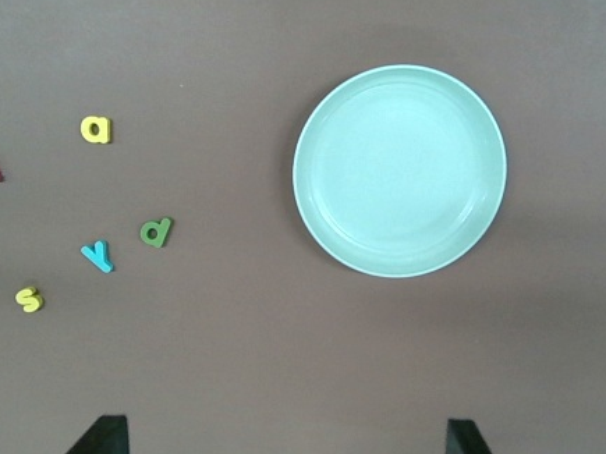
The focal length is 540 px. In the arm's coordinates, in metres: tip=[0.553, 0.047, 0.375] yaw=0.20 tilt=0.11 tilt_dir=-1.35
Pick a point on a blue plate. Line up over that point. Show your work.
Blue plate: at (400, 159)
Spot straight below the gripper: (311, 210)
Offset right in the picture ≈ 0.086 m
Offset up in the picture ≈ 0.047 m
Picture right, in the arm's axes = (cos(yaw), sin(yaw)) = (cos(0.20), sin(0.20)) = (0.980, 0.199)
Picture up, in the arm's axes = (-sin(yaw), cos(yaw)) = (-0.199, 0.980)
Move = offset right · picture right + offset up · picture up = 0.086 · (0.980, 0.199) + 0.047 · (-0.199, 0.980) = (0.075, 0.063) m
Goal = tip + move = (0.553, 0.047) + (0.075, 0.063) = (0.628, 0.110) m
Length of the move = √(0.075² + 0.063²) = 0.098 m
Lined up before the move (within 0.02 m)? 0.098 ≥ 0.02, so no
